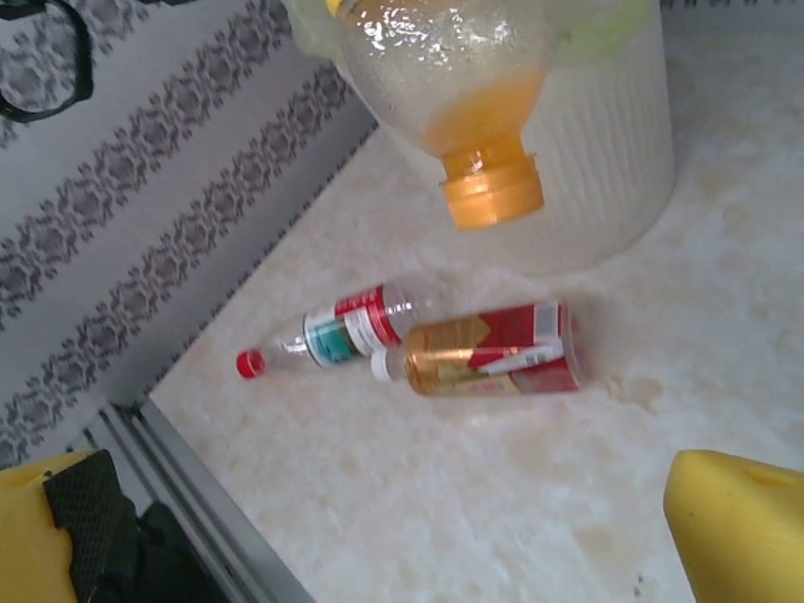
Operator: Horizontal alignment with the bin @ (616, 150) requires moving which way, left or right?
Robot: right
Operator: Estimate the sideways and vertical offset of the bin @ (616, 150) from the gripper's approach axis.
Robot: right by 0.175 meters and down by 0.032 meters
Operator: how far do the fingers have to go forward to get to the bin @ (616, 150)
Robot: 0.352 meters
